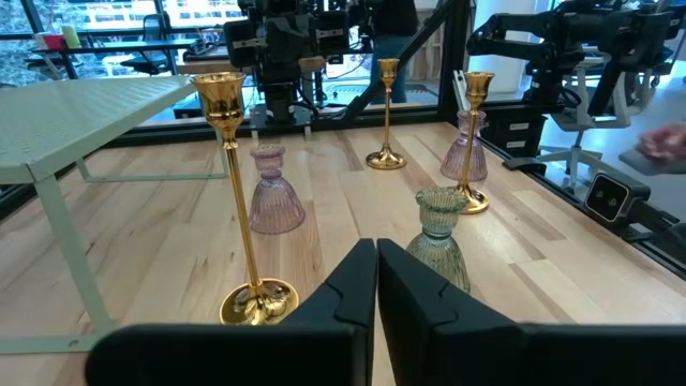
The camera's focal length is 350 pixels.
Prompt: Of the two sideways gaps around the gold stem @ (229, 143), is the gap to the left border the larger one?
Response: no

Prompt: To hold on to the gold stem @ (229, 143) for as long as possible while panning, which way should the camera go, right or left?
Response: left

